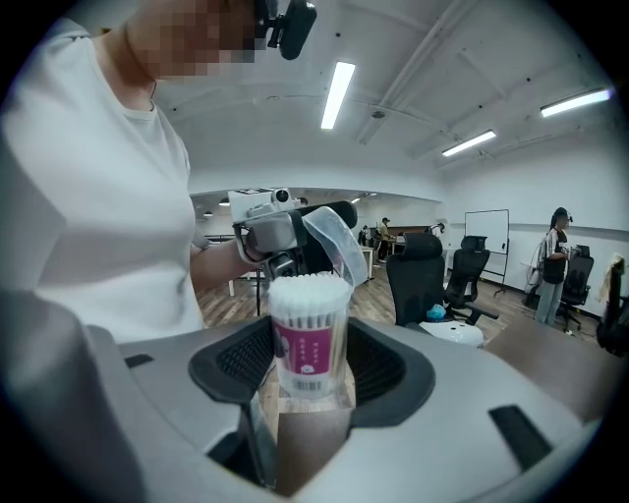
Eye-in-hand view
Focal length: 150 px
How far from the camera would you say the spot at pixel 205,314 is? In m, please.
roughly 1.7 meters

How far from the camera would you say the spot at pixel 345,128 is? In m, please.
roughly 2.9 meters

How far from the camera would you say the spot at pixel 363,157 is? In m, please.
roughly 3.4 meters

